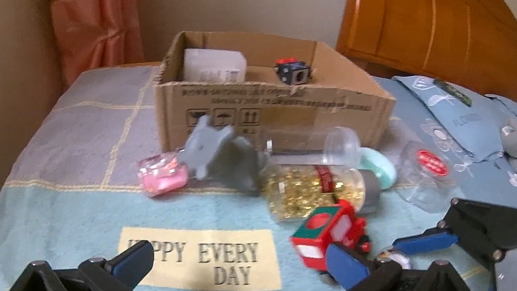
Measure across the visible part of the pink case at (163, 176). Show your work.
True size ≈ 3.3 cm
Endpoints: (157, 155), (168, 192)
Size in pixels = √((168 - 157)² + (192 - 155)²) = 39 px
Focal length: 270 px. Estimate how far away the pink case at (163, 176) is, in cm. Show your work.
Depth = focal length · true size / size in pixels = 270 · 3.3 / 39 = 22.8 cm
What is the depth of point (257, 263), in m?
0.189
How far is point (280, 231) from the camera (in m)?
0.212
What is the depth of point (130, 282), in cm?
10.5
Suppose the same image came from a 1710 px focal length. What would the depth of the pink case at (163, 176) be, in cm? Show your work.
Depth = focal length · true size / size in pixels = 1710 · 3.3 / 39 = 144.7 cm
